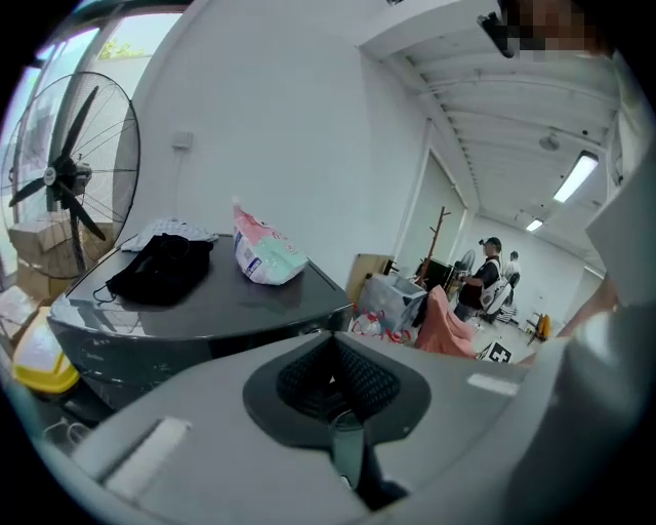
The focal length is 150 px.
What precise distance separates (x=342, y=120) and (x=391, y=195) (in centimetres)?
77.4

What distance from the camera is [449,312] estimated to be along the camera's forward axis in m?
1.426

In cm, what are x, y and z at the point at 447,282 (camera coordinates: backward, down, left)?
(-196.6, 33.1, -173.0)

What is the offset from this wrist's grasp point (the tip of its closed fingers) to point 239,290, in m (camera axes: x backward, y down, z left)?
(-0.148, 0.003, 0.175)

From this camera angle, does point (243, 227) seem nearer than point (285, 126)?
Yes

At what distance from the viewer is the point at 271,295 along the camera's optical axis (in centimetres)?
27.4

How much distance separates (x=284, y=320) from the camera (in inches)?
8.81

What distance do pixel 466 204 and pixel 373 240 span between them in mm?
3971

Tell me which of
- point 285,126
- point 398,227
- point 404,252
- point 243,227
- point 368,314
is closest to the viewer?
point 243,227

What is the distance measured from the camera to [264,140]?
2.170 ft

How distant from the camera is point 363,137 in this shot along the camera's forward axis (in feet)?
3.105

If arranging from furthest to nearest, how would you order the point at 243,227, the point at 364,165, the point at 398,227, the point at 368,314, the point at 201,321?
the point at 398,227 > the point at 368,314 > the point at 364,165 > the point at 243,227 > the point at 201,321

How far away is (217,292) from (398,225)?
5.523 feet

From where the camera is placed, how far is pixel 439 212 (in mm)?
2448

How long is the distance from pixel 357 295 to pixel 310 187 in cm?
115.0

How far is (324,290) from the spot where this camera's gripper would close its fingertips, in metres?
0.232

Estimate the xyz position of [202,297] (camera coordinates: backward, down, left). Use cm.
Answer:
(-20.9, 6.2, 21.1)

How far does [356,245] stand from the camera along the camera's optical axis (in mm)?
1320

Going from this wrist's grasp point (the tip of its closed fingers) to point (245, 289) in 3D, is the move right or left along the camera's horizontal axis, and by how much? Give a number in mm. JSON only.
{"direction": "left", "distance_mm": 168}

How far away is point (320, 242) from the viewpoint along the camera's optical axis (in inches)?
43.49

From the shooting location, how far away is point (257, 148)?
66.1cm

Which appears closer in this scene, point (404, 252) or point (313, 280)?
point (313, 280)

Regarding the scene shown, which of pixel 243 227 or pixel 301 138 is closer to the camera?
pixel 243 227

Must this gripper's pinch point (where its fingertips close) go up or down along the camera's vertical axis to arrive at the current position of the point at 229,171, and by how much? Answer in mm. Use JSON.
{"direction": "up", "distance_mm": 502}

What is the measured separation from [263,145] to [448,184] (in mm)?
3152

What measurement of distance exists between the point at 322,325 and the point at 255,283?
15.8 centimetres

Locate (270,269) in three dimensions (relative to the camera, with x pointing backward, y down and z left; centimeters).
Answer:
(-28.7, 1.7, 11.6)
